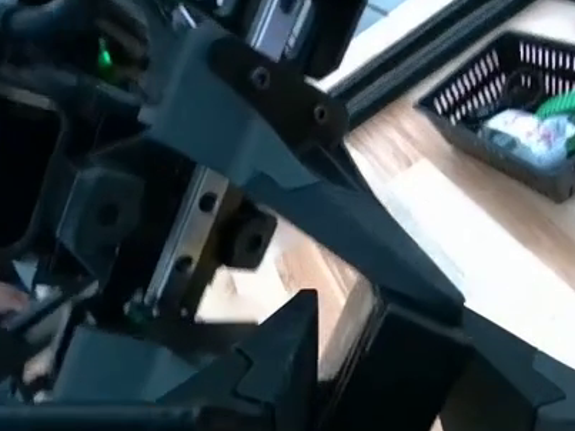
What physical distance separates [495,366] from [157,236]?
97mm

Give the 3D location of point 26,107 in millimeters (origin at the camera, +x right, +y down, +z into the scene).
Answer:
(-61, -25, 116)

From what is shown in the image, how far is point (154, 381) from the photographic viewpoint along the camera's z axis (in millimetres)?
113

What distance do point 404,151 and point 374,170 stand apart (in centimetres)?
3.4

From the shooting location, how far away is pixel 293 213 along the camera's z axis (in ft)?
0.322

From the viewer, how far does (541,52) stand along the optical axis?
37.4 centimetres

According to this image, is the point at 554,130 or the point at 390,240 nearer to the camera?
the point at 390,240

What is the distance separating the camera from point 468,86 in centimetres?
40.8

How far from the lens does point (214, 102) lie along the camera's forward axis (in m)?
0.105

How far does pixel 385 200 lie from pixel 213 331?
31.0cm

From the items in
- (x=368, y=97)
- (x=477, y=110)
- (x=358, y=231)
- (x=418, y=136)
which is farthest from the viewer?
(x=368, y=97)

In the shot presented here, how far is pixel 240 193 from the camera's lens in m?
0.145

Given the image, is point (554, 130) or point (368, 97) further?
point (368, 97)

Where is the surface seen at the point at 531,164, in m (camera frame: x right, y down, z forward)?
(0.168, -0.035, 0.306)

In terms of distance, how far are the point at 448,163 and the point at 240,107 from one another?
34.3 cm

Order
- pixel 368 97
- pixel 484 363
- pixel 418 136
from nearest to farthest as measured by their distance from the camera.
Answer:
pixel 484 363
pixel 418 136
pixel 368 97

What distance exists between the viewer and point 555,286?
29.0 centimetres

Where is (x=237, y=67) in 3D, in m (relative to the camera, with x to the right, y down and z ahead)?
(-0.011, -0.034, 0.110)

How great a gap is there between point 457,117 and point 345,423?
38.2 cm

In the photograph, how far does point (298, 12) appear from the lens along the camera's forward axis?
0.132 meters

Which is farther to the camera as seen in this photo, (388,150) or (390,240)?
(388,150)

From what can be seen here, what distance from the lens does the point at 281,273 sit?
1.422 ft

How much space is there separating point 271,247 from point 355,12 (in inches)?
13.17
